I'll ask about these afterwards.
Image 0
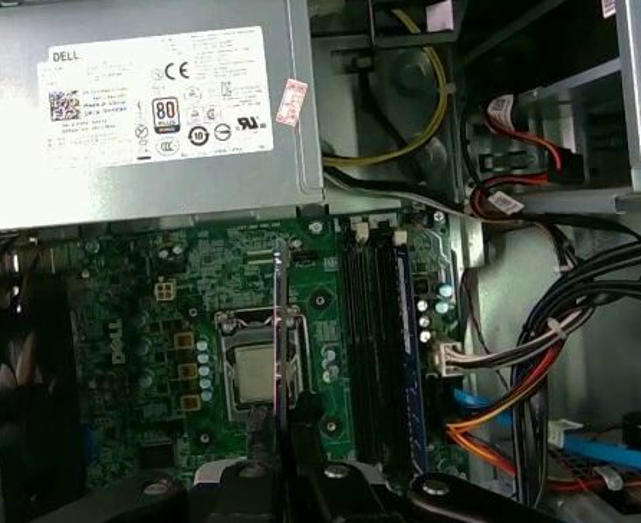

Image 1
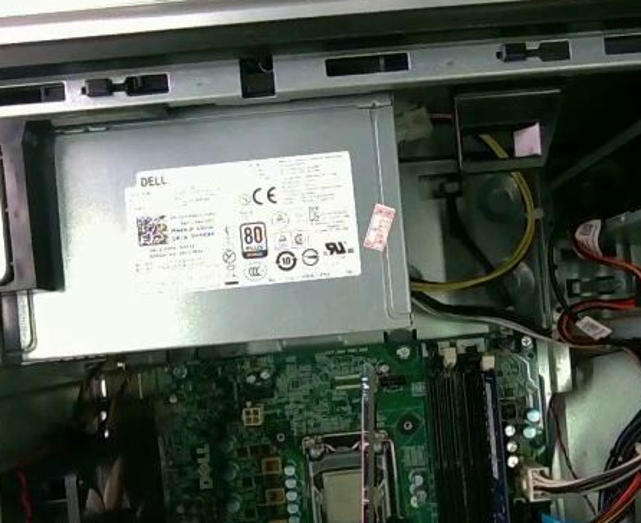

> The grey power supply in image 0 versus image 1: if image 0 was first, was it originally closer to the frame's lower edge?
no
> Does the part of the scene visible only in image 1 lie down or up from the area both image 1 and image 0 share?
up
